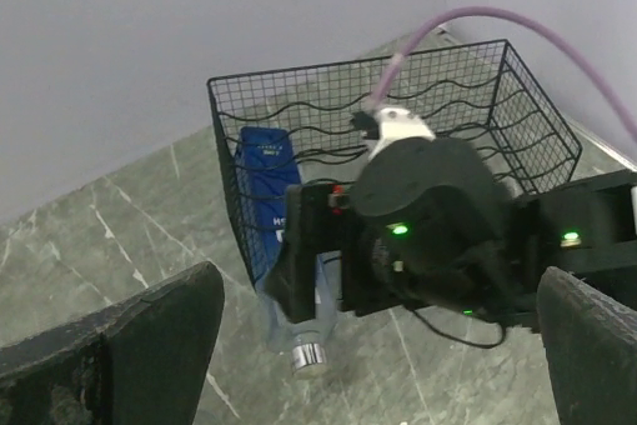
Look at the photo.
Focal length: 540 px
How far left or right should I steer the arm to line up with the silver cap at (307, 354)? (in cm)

8.1 left

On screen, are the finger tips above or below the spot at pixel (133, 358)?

above

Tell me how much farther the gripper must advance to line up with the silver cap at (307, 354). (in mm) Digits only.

128

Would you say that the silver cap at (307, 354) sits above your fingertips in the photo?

no

